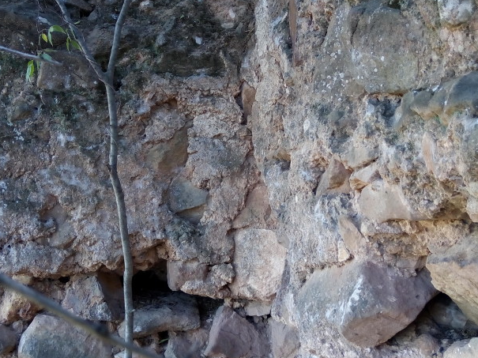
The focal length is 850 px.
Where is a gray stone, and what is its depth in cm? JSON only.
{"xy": [362, 302], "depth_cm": 194.1}
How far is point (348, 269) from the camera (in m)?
2.055
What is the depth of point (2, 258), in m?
2.643
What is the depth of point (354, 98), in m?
2.014
